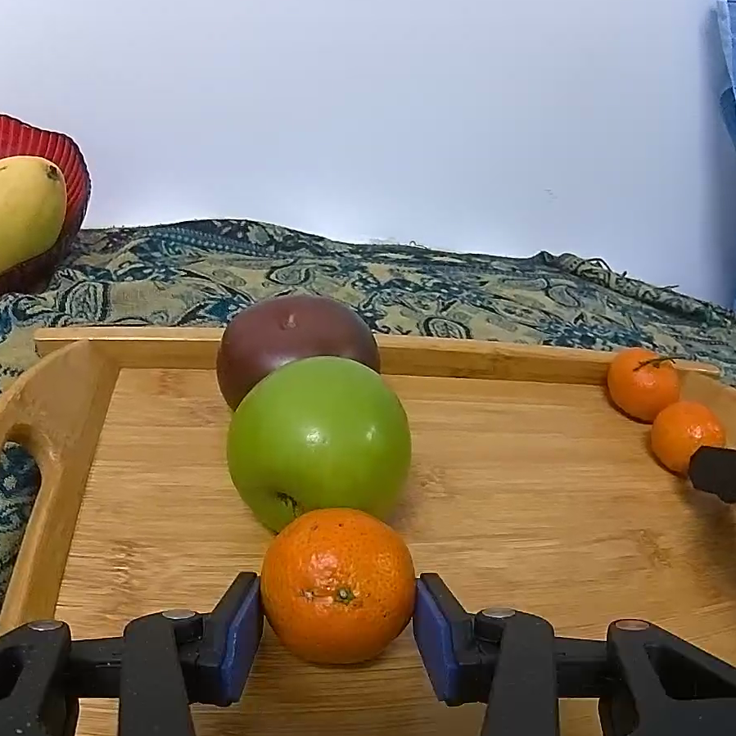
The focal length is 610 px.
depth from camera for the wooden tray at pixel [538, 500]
232 mm
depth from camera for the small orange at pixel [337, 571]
139 mm
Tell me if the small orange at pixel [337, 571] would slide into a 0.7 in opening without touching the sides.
No
